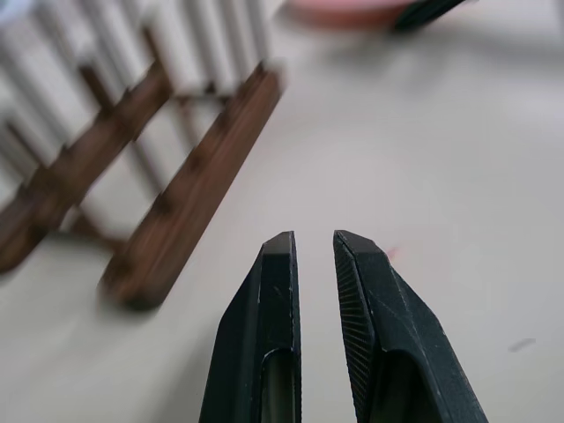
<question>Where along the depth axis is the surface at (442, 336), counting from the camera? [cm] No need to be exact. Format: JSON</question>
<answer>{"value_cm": 6}</answer>
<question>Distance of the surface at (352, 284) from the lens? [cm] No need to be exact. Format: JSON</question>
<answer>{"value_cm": 7}</answer>
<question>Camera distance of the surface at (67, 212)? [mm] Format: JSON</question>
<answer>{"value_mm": 215}</answer>
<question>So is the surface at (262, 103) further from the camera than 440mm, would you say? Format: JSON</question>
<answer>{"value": false}</answer>
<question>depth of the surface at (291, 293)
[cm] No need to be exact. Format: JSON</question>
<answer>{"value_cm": 7}</answer>
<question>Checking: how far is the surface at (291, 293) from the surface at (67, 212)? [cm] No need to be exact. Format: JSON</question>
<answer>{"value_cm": 20}</answer>
